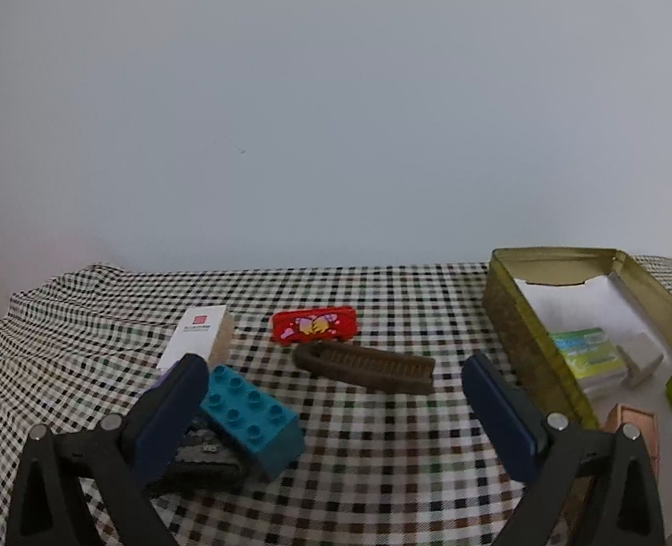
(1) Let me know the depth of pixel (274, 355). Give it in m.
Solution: Around 0.230 meters
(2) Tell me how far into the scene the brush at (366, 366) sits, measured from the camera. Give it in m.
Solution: Around 0.198 meters
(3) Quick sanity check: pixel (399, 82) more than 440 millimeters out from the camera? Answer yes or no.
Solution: No
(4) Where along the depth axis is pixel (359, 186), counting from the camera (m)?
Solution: Around 0.318 meters
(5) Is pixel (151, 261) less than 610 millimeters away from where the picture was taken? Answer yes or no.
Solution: Yes
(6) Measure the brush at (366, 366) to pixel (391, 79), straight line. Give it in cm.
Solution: Around 26.2 centimeters
